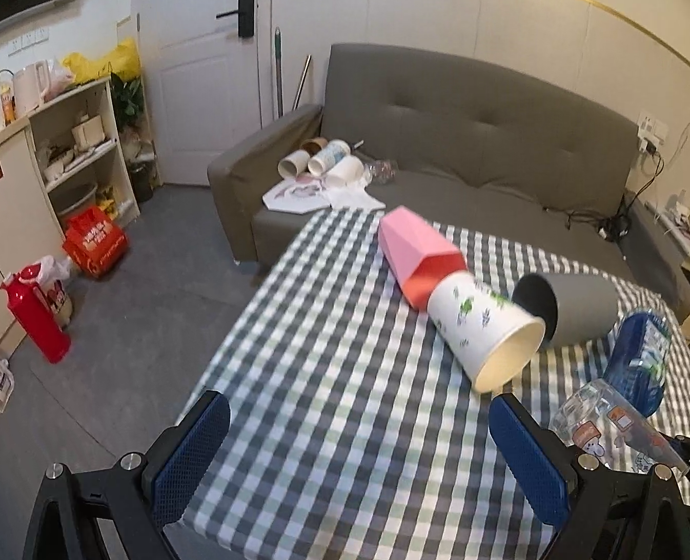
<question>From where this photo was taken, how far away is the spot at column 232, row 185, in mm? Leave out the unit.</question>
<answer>758</answer>
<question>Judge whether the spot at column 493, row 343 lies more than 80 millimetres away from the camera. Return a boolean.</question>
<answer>true</answer>
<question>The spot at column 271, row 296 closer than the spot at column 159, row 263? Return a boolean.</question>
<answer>true</answer>
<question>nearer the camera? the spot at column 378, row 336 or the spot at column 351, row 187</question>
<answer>spot at column 378, row 336</answer>
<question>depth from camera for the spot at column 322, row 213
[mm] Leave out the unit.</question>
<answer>413</answer>
